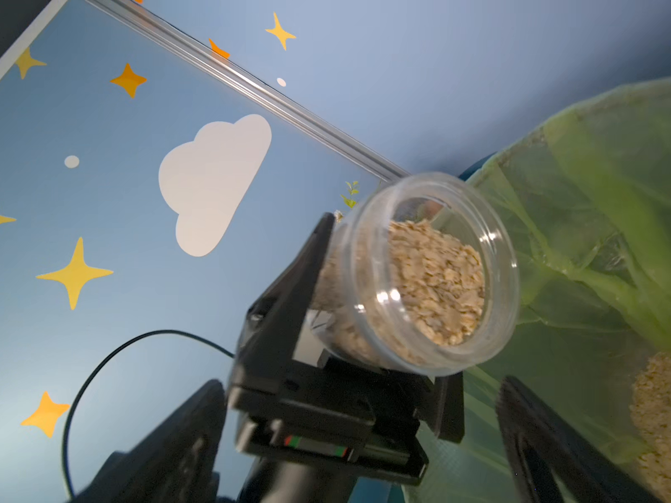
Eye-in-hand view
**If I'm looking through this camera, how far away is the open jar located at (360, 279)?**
about 0.108 meters

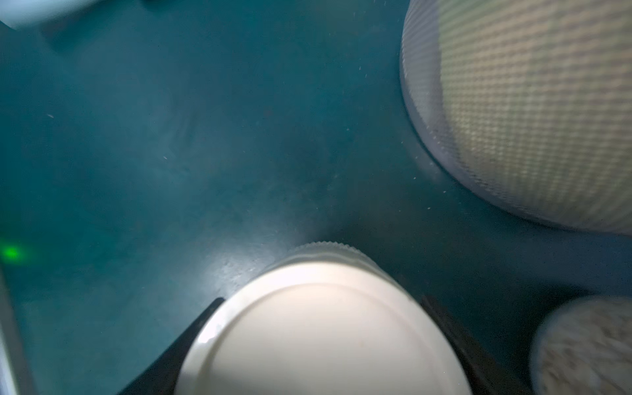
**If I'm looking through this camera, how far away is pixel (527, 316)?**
about 0.131 meters

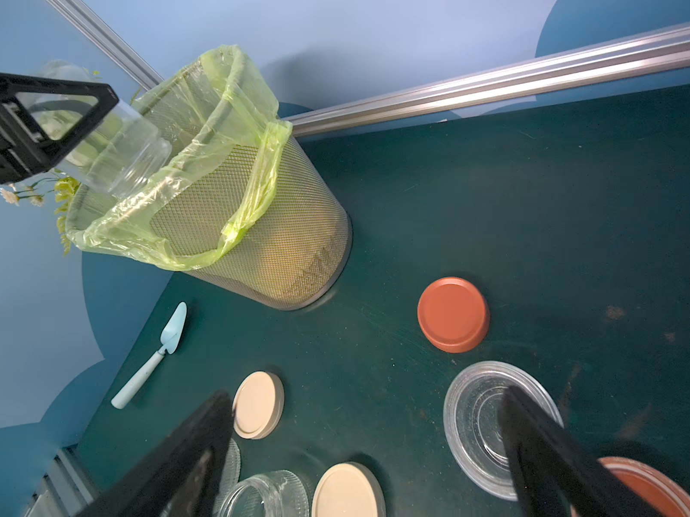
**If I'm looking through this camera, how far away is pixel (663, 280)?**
about 0.274 meters

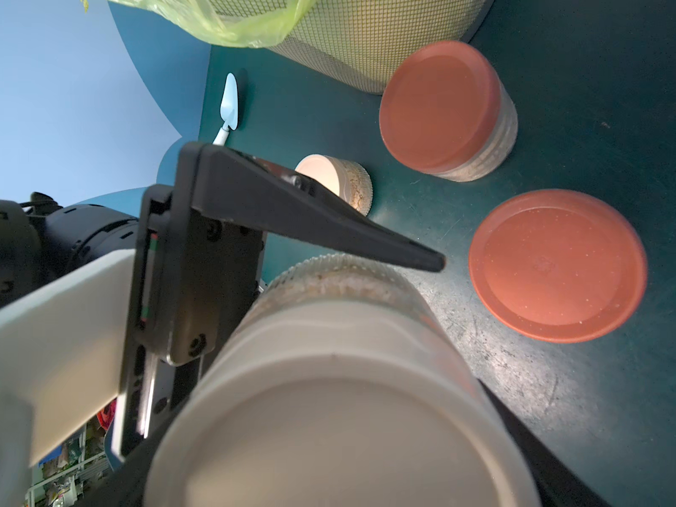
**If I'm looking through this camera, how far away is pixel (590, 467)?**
about 0.252 meters

